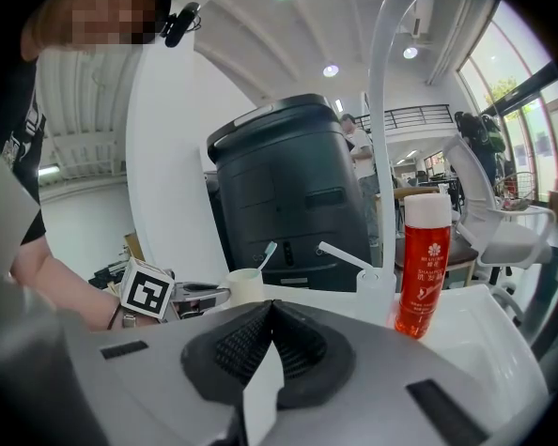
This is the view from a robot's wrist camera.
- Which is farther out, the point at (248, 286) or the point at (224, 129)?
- the point at (224, 129)
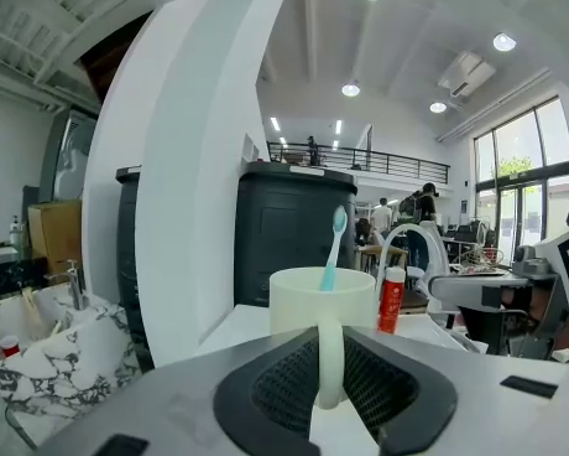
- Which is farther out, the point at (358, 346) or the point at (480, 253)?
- the point at (480, 253)
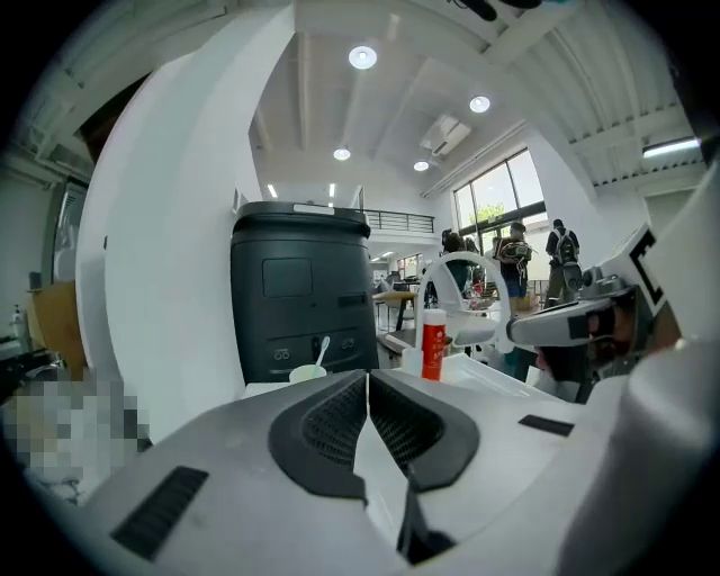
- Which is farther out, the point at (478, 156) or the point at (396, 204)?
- the point at (396, 204)
